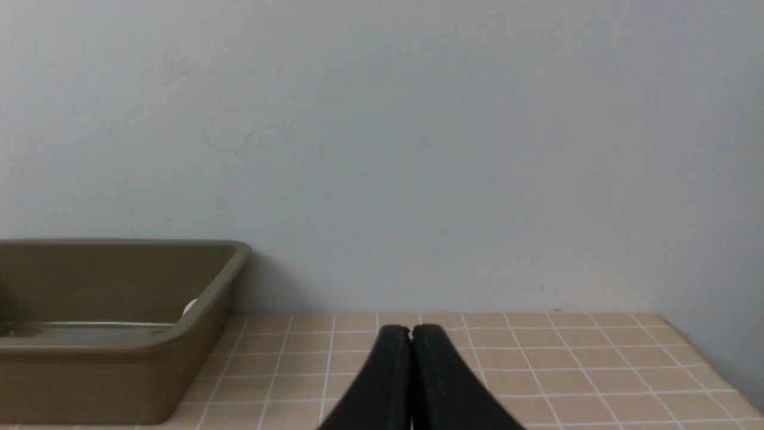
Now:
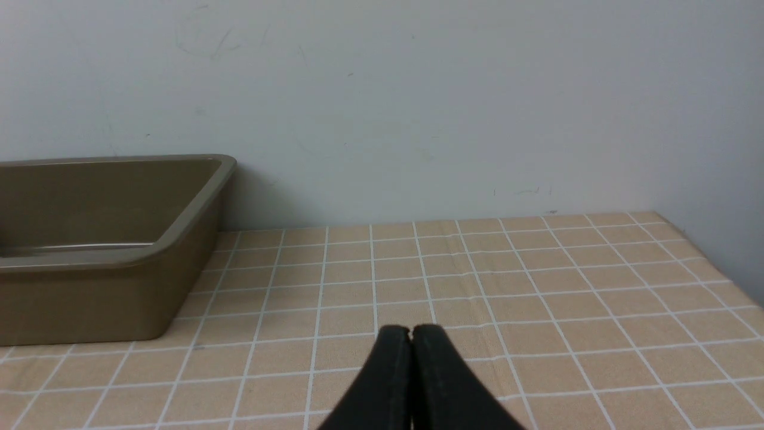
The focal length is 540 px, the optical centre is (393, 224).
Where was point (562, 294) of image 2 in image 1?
[568, 396]
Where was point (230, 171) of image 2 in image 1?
[245, 258]
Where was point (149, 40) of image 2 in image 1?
[180, 132]
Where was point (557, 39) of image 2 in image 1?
[561, 147]
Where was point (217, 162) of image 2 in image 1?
[233, 249]
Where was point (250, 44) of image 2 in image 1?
[275, 140]
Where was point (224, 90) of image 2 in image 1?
[246, 180]
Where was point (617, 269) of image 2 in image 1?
[622, 372]
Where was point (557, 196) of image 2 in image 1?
[562, 294]
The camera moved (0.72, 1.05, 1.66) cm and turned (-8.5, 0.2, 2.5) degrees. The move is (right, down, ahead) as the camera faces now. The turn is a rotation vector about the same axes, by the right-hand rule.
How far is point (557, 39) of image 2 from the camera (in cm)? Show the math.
In image 1: (561, 147)
Lens distortion: small
Corrected for the turn = (561, 147) rotated by (8.5, -0.2, -2.5) degrees = (559, 55)
Shift in y = 55 - 39 = 16 px
Pixels from centre = 55 - 224 = -169 px
Depth = (focal length * move down - pixels from centre * move ahead) / shift = (540 * 1.05 - (-169) * 1.66) / 16 = (567 - (-280.54)) / 16 = 847.54 / 16 = 53.0 cm
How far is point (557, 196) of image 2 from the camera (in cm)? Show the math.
In image 1: (562, 294)
Lens distortion: small
Corrected for the turn = (562, 294) rotated by (8.5, -0.2, -2.5) degrees = (560, 206)
Shift in y = 206 - 196 = 10 px
Pixels from centre = 206 - 224 = -18 px
Depth = (focal length * move down - pixels from centre * move ahead) / shift = (540 * 1.05 - (-18) * 1.66) / 10 = (567 - (-29.88)) / 10 = 596.88 / 10 = 59.7 cm
